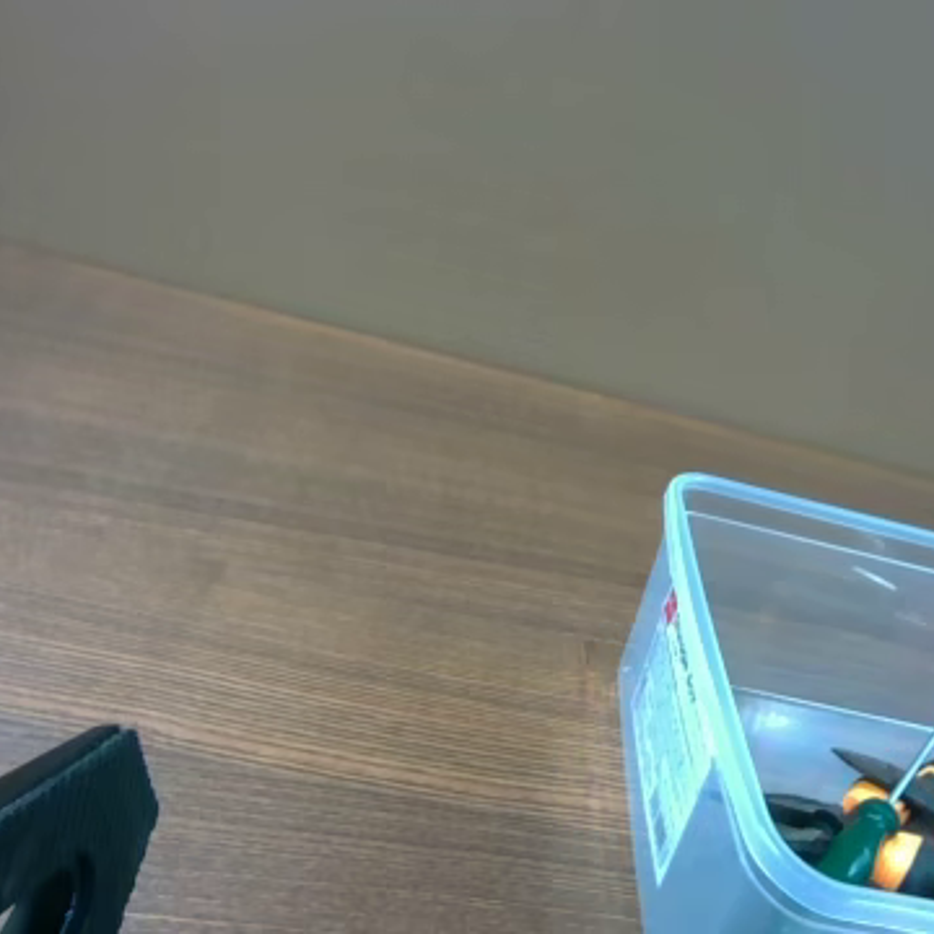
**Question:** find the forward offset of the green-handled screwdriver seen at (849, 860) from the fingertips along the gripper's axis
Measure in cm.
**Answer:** About 13.3cm

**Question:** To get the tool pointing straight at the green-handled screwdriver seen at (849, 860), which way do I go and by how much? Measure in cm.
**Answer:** Right: 10.3cm, down: 18.0cm

